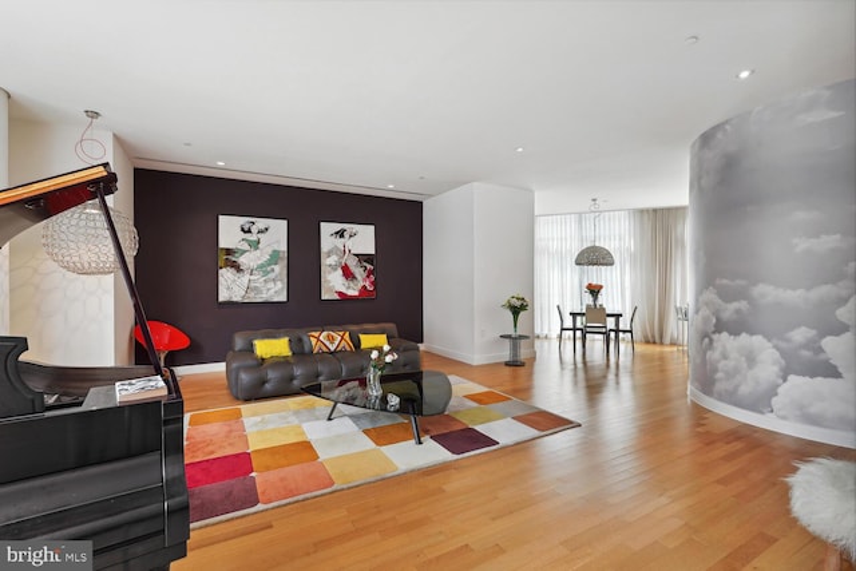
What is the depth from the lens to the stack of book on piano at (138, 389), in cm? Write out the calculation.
Edges: (115, 393), (166, 384)
Physical size parallel to the image plane ≈ 20.1 cm
Size in the image = √((166 − 115)² + (393 − 384)²) = 52 px
Focal length ≈ 380 px
Depth = focal length × physical size ÷ size in the image = 380 × 20.1 ÷ 52 = 146.9 cm
